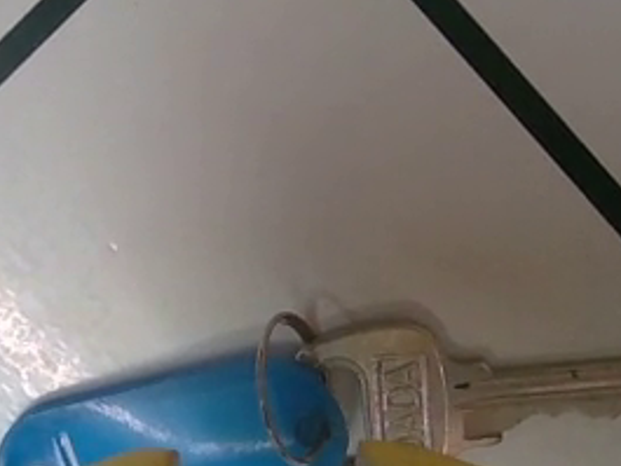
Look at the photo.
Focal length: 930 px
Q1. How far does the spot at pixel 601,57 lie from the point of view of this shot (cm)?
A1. about 11.2cm

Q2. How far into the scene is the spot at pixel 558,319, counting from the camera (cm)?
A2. about 12.2cm

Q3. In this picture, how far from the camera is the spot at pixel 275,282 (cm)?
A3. about 12.1cm

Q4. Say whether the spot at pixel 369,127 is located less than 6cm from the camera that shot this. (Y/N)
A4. N

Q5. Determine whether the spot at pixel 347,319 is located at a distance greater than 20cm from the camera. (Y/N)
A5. N

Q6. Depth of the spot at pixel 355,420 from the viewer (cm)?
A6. about 12.4cm

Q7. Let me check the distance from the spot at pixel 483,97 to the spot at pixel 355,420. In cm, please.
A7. about 4.5cm

